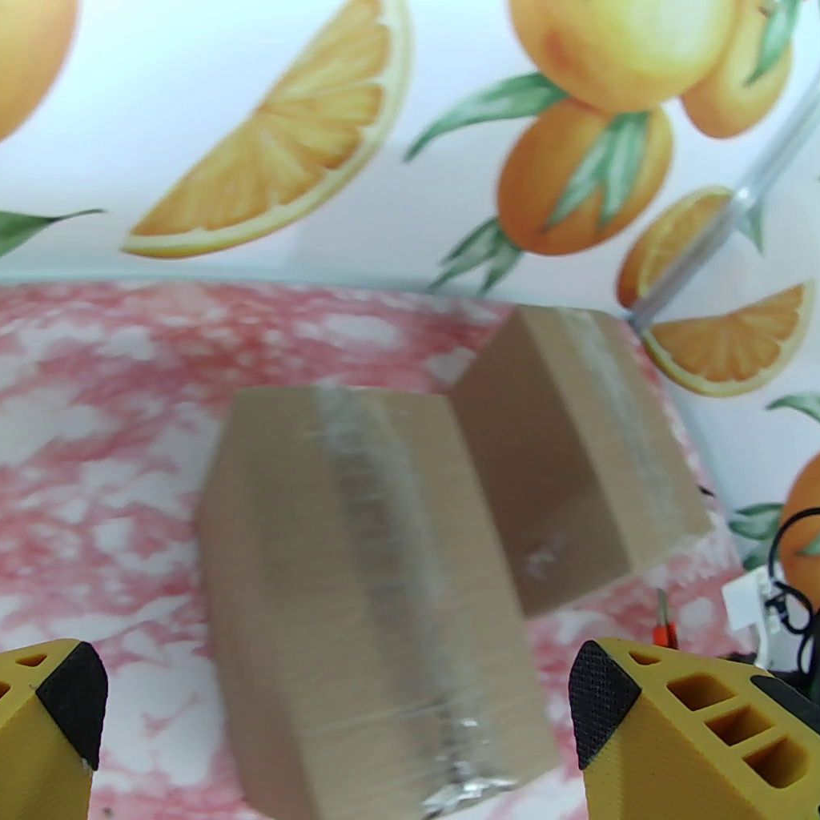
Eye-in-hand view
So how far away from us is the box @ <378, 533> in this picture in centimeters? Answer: 25.3 cm
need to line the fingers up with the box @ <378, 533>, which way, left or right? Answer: right
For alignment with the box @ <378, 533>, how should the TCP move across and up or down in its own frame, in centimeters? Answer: 3.2 cm to the right, 8.4 cm down
